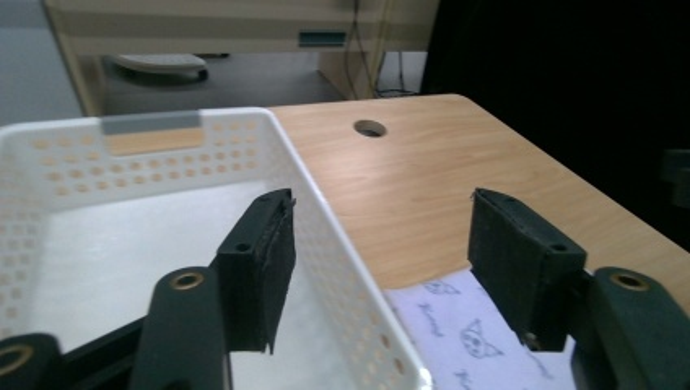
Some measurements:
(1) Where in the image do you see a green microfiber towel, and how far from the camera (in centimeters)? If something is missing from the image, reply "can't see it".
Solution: can't see it
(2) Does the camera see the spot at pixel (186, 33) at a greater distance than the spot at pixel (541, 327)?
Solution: yes
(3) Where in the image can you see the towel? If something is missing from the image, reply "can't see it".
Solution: (462, 333)
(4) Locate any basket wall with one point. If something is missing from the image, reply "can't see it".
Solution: (326, 213)
